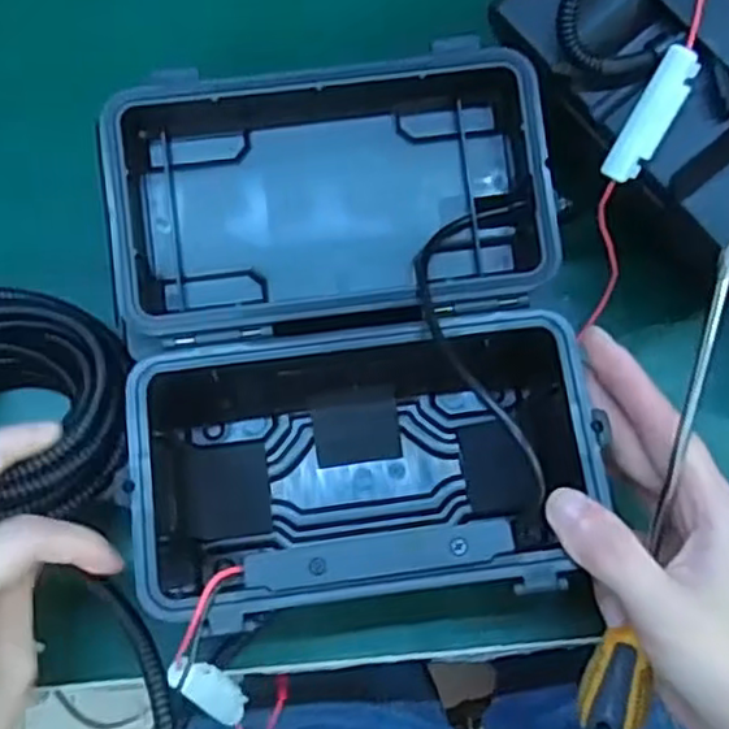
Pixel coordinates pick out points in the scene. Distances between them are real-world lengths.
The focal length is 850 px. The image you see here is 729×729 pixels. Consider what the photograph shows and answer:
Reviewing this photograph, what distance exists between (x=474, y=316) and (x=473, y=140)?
8.7 cm

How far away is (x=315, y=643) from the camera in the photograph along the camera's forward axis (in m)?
0.384

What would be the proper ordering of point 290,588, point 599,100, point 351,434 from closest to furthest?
point 290,588
point 599,100
point 351,434

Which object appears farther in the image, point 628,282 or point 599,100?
point 628,282

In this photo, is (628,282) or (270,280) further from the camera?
(628,282)

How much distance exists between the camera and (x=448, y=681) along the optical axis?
633 mm

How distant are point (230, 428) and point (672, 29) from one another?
0.261 meters

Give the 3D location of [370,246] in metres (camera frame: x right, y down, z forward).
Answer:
(0.003, -0.051, 0.361)

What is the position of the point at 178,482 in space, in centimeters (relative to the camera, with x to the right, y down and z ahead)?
(-8.4, 5.3, 38.5)

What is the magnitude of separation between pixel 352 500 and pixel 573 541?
0.383 ft

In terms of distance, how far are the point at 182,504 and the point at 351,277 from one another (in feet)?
0.421

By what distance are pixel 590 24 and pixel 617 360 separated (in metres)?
0.140

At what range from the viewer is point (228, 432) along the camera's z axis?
402mm

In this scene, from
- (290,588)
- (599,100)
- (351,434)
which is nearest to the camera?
(290,588)

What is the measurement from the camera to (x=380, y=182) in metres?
0.366

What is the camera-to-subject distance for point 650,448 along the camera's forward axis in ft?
1.096

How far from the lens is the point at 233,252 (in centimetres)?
36.3

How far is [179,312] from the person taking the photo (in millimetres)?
355

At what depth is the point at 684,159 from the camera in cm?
34.8

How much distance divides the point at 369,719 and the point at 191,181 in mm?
358

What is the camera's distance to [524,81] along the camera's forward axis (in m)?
0.340

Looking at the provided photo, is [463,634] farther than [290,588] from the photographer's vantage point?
Yes

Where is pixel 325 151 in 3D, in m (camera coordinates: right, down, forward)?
(-0.017, -0.094, 0.366)
